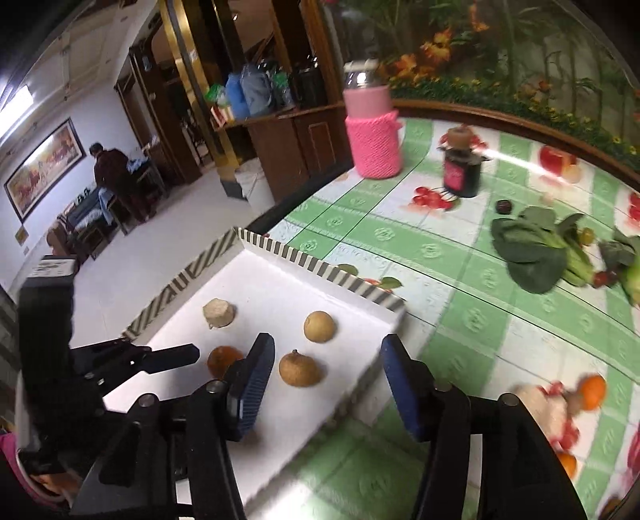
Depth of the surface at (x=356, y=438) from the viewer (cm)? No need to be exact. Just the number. 14
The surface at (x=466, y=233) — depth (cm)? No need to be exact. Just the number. 25
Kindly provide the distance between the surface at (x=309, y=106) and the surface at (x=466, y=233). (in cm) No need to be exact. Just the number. 125
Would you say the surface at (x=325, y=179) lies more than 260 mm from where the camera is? yep
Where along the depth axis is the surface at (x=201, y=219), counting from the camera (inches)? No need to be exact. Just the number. 82
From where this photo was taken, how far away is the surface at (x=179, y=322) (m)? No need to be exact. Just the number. 0.24
